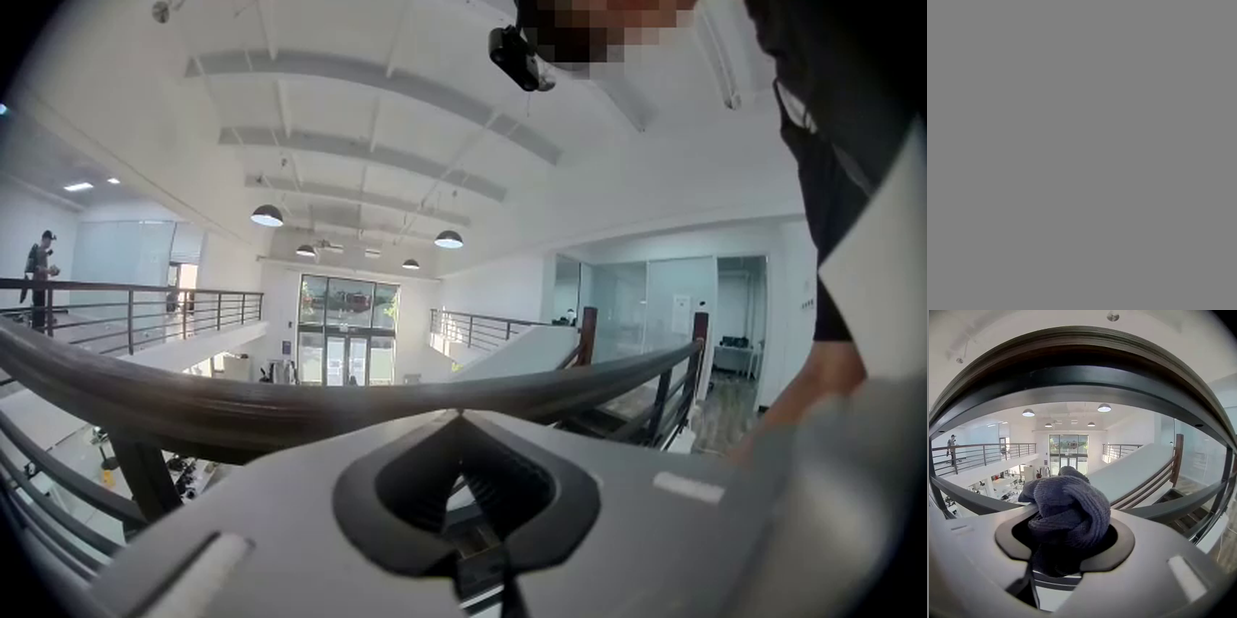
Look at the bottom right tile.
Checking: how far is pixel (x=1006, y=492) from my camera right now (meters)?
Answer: 2.966 m
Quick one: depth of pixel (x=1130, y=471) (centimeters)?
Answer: 137.7 cm
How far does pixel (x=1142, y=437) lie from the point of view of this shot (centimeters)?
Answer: 248.9 cm
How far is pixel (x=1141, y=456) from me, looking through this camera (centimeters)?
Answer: 134.3 cm
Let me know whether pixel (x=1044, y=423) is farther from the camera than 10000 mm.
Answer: no
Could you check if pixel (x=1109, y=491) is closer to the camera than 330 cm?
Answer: yes
